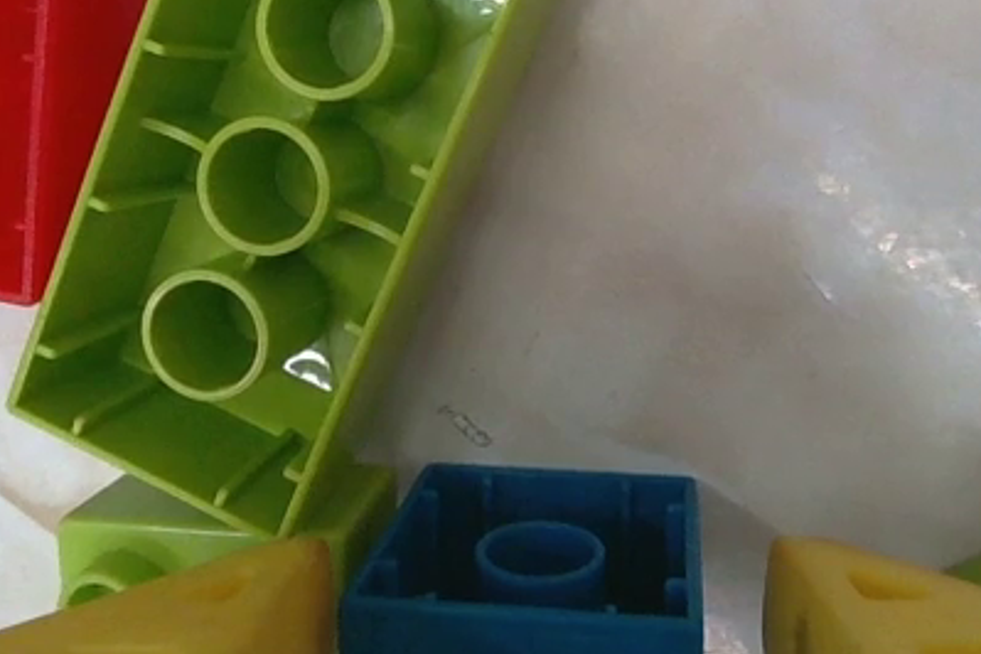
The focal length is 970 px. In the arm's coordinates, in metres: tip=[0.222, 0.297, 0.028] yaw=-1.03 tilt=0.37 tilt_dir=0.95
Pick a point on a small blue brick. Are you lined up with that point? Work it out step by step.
Small blue brick: at (522, 642)
Spot straight below the gripper: (552, 587)
Offset right in the image ≈ -0.001 m
Offset up in the image ≈ 0.001 m
Image right, in the arm's axes = (cos(yaw), sin(yaw)) = (cos(-1.03), sin(-1.03)) = (0.515, -0.857)
Image up, in the arm's axes = (-sin(yaw), cos(yaw)) = (0.857, 0.515)
Move = offset right * image right + offset up * image up = -0.001 * (0.515, -0.857) + 0.001 * (0.857, 0.515) = (0.000, 0.001) m
Target = tip + move = (0.222, 0.297) + (0.000, 0.001) = (0.222, 0.298) m
Length of the move = sqrt(0.000^2 + 0.001^2) = 0.001 m
Lined up (within 0.02 m)? 0.001 < 0.02, so yes
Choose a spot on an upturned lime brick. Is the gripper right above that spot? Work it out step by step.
Upturned lime brick: at (281, 163)
Spot straight below the gripper: (552, 587)
Offset right in the image ≈ -0.031 m
Offset up in the image ≈ 0.040 m
Image right, in the arm's axes = (cos(yaw), sin(yaw)) = (cos(-1.03), sin(-1.03)) = (0.515, -0.857)
Image up, in the arm's axes = (-sin(yaw), cos(yaw)) = (0.857, 0.515)
Move = offset right * image right + offset up * image up = -0.031 * (0.515, -0.857) + 0.040 * (0.857, 0.515) = (0.018, 0.047) m
Target = tip + move = (0.222, 0.297) + (0.018, 0.047) = (0.240, 0.344) m
Length of the move = sqrt(0.018^2 + 0.047^2) = 0.050 m
Lined up (within 0.02 m)? 0.050 >= 0.02, so no
